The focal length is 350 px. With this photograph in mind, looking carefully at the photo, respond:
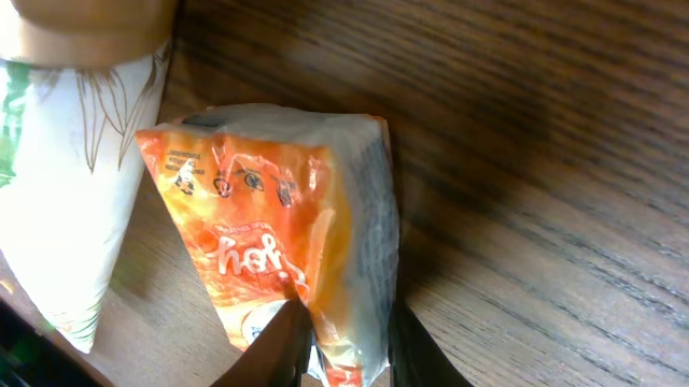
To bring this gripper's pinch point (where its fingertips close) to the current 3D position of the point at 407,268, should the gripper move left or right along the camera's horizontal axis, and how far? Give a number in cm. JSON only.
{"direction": "right", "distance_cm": 1.7}

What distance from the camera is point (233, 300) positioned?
0.294ft

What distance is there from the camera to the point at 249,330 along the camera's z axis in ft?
0.309

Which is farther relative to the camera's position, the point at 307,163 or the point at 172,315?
the point at 172,315

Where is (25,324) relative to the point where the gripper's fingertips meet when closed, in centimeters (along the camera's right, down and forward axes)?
(-30.2, 9.1, 23.6)

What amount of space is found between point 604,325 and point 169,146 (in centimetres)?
9.9

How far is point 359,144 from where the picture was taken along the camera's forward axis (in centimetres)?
6.6

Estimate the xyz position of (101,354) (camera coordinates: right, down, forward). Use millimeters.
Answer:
(-181, 123, 262)

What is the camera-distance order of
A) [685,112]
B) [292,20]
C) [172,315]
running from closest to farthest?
[685,112], [292,20], [172,315]

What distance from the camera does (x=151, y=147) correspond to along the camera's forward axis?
0.073 m

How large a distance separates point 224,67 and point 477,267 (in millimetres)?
79

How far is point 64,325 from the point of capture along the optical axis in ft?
0.482

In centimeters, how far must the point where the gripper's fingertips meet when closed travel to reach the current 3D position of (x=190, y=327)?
10.7

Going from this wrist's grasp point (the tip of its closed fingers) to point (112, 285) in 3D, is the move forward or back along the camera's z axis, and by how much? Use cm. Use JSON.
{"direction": "forward", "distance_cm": 9.3}

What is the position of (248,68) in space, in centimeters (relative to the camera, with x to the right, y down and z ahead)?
(-2.3, -3.0, 8.5)

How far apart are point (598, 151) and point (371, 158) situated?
4.0cm

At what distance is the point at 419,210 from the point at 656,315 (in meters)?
0.050

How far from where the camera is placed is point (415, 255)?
8.8 cm

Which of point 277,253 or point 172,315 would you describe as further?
point 172,315

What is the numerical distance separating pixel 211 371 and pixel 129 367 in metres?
0.108

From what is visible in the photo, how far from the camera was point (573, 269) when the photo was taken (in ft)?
0.236

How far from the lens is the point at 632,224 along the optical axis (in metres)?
0.063

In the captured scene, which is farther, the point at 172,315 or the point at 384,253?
the point at 172,315

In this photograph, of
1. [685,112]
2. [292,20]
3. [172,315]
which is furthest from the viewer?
[172,315]

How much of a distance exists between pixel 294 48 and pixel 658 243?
0.265 feet

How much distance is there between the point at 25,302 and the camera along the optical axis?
0.297 metres

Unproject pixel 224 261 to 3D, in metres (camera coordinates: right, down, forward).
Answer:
(-0.028, 0.016, 0.083)
